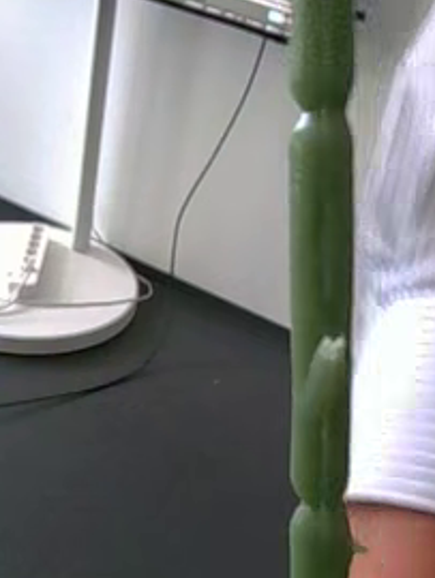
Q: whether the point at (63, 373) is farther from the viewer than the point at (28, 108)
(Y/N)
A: N
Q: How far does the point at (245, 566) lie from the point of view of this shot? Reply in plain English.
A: 1.51 m.
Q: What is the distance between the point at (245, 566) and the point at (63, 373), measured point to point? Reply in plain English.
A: 0.64 m
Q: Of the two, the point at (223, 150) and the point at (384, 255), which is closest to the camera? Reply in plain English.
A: The point at (384, 255) is the nearer one.
